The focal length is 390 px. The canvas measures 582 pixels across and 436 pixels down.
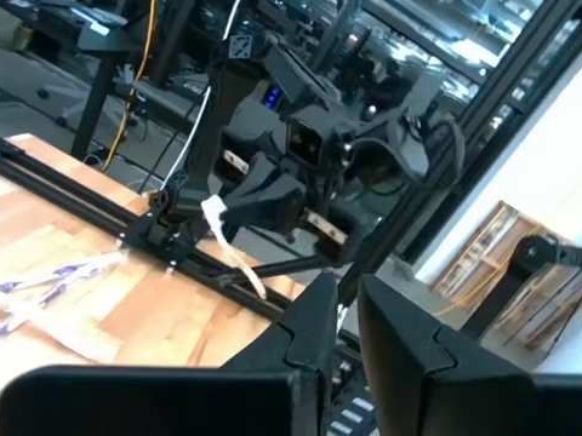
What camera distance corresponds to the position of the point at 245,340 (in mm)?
717

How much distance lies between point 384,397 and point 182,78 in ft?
4.26

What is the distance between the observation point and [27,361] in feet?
1.64

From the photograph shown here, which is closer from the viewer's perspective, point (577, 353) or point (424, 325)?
point (424, 325)

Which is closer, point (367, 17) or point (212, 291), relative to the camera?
point (212, 291)

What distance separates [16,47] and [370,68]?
3019 mm

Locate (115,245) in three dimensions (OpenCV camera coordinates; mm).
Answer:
(-331, 52, 754)

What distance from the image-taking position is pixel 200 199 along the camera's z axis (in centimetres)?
71.4

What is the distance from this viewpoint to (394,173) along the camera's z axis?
15.88 inches

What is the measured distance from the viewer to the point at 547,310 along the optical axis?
344.1 cm

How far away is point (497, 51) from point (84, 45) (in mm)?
3224

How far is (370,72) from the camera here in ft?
11.64

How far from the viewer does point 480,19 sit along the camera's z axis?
10.865ft

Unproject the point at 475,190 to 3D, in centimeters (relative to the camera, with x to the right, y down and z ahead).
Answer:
(164.8, -24.2, 341.7)

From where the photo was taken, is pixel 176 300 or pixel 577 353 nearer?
pixel 176 300

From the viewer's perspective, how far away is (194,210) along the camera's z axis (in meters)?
0.71

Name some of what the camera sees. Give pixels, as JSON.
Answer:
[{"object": "white-and-orange toothbrush", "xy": [214, 212]}]

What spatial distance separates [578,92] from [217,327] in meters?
3.51
